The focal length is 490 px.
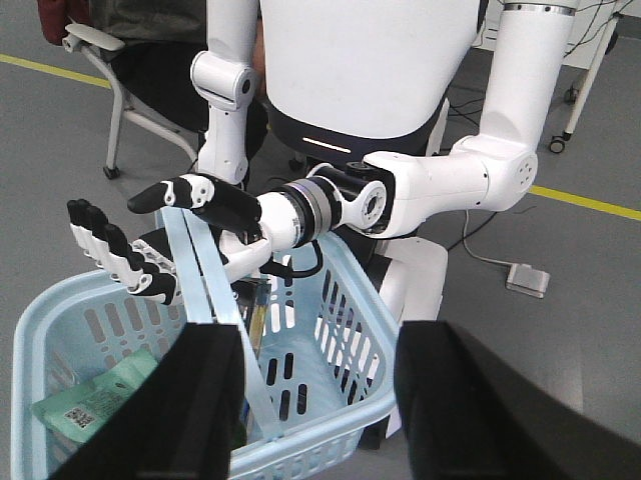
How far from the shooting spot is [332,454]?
466mm

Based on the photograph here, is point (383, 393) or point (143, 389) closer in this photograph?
point (143, 389)

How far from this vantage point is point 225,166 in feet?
3.169

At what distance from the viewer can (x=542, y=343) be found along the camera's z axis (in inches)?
58.12

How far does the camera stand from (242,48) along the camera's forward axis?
820mm

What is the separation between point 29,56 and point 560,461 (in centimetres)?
319.1

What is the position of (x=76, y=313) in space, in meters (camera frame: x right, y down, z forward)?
(-0.234, 0.084, 0.481)

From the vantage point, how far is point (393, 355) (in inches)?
18.53

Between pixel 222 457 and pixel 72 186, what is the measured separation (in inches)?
80.50

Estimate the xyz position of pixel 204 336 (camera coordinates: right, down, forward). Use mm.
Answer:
(-25, 24, 109)

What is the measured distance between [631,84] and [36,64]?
3.105 meters

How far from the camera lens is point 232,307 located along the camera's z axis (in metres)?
0.329

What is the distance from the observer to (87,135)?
215.0cm

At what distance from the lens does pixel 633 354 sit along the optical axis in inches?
57.38

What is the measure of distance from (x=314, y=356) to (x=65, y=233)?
1.306m

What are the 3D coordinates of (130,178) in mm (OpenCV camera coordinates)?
(-741, -190, 1951)

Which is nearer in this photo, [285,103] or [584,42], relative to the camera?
[285,103]

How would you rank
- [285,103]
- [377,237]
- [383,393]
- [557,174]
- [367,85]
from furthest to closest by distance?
[557,174] → [285,103] → [367,85] → [377,237] → [383,393]

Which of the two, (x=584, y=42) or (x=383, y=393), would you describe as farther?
(x=584, y=42)

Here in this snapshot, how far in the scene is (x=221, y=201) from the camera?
359 millimetres

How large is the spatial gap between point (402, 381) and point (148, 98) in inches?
57.95

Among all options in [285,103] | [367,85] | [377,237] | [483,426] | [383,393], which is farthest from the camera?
[285,103]

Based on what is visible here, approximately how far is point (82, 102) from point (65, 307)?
2.171m
